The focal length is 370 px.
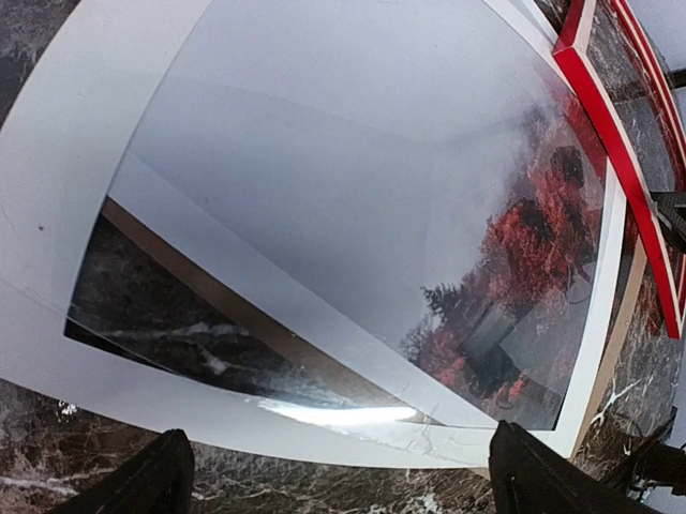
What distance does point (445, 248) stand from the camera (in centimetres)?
16.8

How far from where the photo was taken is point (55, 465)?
9.8 cm

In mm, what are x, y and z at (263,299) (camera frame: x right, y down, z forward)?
(-26, 15, 133)

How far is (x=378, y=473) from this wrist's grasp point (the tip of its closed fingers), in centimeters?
8.8

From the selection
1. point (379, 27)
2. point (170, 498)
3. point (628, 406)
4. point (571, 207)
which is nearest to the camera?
point (170, 498)

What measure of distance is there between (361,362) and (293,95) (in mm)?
113

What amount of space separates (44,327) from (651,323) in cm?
54.9

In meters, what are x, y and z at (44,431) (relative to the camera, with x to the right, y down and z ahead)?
(-0.109, 0.065, 0.098)

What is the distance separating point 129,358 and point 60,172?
0.070 meters

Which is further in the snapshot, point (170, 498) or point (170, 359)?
point (170, 359)

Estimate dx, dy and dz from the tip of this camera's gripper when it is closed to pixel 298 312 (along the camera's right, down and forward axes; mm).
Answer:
(-16, -34, 46)

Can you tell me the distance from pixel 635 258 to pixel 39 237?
1.499 feet

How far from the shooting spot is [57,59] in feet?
0.317

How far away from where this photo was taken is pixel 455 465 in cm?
17.7

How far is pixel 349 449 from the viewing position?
149 millimetres

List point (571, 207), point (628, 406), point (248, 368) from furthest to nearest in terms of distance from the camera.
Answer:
point (628, 406) → point (571, 207) → point (248, 368)

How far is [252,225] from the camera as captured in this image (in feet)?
0.431

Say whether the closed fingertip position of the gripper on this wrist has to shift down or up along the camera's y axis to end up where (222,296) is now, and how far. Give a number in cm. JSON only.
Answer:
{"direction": "up", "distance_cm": 4.1}

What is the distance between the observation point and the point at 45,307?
0.326ft

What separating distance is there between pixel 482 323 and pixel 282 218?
4.62 inches

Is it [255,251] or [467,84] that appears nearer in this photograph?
[255,251]

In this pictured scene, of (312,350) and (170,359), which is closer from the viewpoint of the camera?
(170,359)

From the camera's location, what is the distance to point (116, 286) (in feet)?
0.364

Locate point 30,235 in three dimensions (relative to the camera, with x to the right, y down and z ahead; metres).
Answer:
(-0.104, -0.008, 0.097)

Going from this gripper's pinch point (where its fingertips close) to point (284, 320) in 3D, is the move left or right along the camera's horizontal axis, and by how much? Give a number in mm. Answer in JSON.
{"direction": "left", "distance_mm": 21}

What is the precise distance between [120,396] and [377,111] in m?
0.155

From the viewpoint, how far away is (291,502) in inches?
5.53
